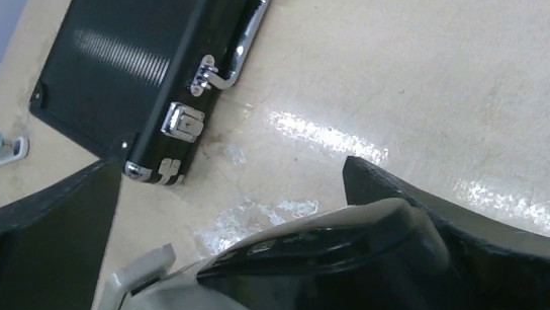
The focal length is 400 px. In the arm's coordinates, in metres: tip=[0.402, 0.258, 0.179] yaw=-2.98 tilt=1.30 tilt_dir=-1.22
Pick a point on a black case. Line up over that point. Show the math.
Black case: at (169, 4)
Where the gripper would land: (361, 212)
Gap right in the image ~ -0.125 m
Gap up in the image ~ 0.177 m
Image right, in the arm's axes = (cos(yaw), sin(yaw)) = (cos(-2.98), sin(-2.98)) = (-0.987, -0.161)
Image up, in the arm's axes = (-sin(yaw), cos(yaw)) = (0.161, -0.987)
Move = gap right * image right + gap up * image up = -0.125 * (-0.987, -0.161) + 0.177 * (0.161, -0.987) = (0.152, -0.155) m
New position = tip + move = (0.402, 0.258) + (0.152, -0.155) = (0.554, 0.103) m
Distance to move = sqrt(0.152**2 + (-0.155)**2) = 0.217 m
Lined up already (within 0.02 m)? 0.217 >= 0.02, so no
